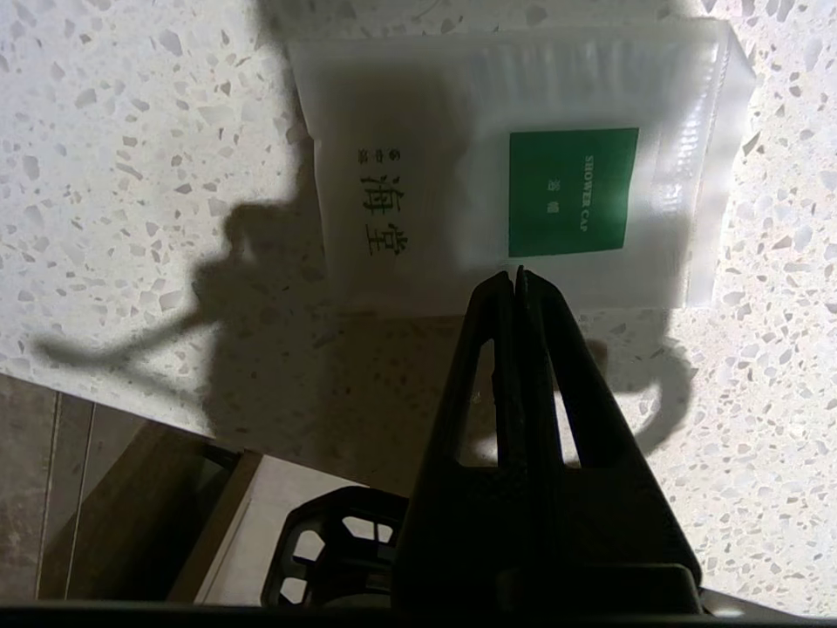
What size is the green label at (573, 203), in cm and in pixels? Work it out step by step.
True span: about 2.9 cm
Opposite edges: (573, 131), (573, 252)
Span in pixels = 252 - 131 = 121 px
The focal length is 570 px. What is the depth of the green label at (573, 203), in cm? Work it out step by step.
Depth = focal length * true span / span in pixels = 570 * 2.9 / 121 = 13.7 cm
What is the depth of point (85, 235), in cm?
14.4
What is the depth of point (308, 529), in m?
0.378
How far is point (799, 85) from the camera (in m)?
0.127
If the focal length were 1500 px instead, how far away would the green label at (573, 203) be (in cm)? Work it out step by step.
Depth = focal length * true span / span in pixels = 1500 * 2.9 / 121 = 36.0 cm
